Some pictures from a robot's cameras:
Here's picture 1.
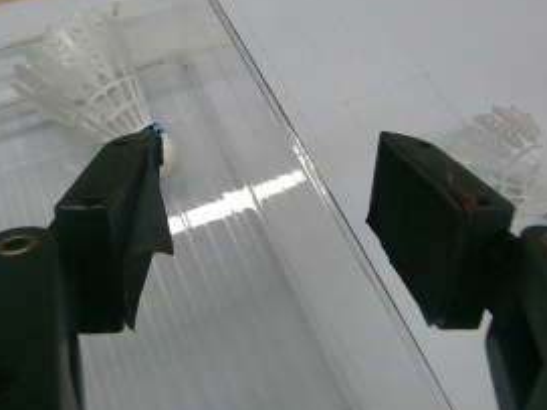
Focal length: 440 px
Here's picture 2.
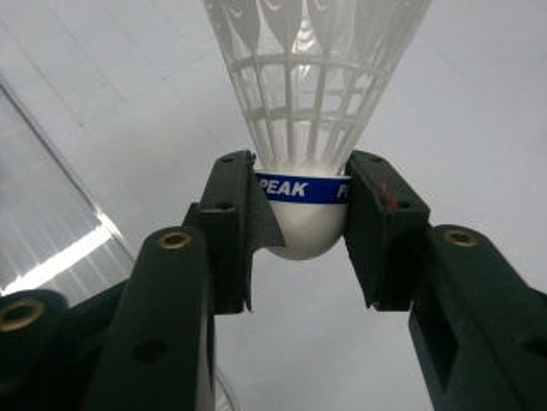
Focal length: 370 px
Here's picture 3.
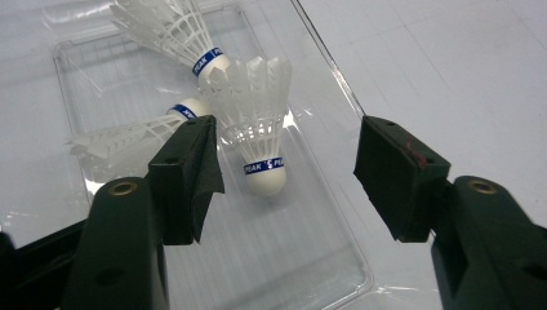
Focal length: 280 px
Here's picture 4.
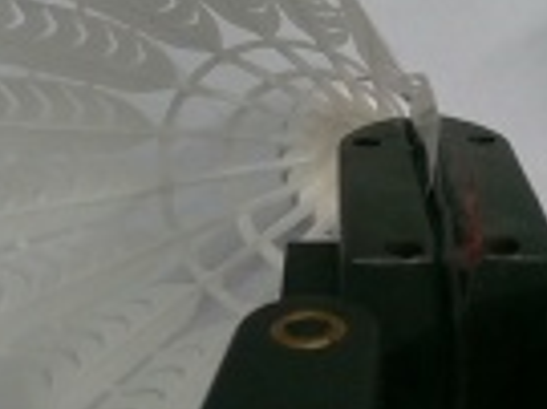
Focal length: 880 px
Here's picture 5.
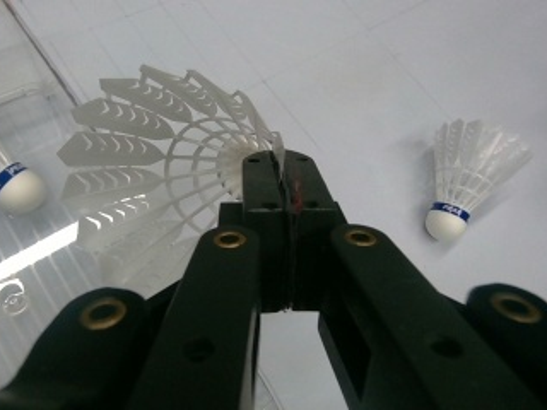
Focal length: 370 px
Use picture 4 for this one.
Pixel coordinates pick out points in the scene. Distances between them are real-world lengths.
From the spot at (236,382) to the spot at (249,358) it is 4 millimetres.
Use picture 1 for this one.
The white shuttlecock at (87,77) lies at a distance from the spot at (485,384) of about 232 millimetres.
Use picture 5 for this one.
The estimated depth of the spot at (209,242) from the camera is 77 millimetres.
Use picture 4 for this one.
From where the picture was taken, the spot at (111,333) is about 153 millimetres away.
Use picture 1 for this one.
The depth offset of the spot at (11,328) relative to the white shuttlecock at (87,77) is -137 millimetres.
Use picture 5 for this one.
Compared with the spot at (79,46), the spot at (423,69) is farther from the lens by 73 millimetres.
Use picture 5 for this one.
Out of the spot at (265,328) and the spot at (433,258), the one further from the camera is the spot at (433,258).
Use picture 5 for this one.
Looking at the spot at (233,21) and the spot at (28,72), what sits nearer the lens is the spot at (28,72).
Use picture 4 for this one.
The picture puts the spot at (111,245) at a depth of 156 millimetres.
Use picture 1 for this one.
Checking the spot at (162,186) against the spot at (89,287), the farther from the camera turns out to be the spot at (162,186).
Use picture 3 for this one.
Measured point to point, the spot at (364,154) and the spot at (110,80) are 197 millimetres apart.
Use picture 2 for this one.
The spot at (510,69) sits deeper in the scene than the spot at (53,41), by 43 millimetres.
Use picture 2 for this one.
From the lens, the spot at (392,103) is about 261 millimetres away.
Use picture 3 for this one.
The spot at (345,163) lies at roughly 207 millimetres from the camera.
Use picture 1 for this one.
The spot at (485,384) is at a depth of 211 millimetres.
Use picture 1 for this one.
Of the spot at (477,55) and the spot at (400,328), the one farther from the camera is the spot at (477,55).
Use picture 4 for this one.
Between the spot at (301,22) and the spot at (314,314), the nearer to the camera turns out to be the spot at (314,314).
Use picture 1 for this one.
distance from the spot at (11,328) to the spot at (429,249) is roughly 75 millimetres
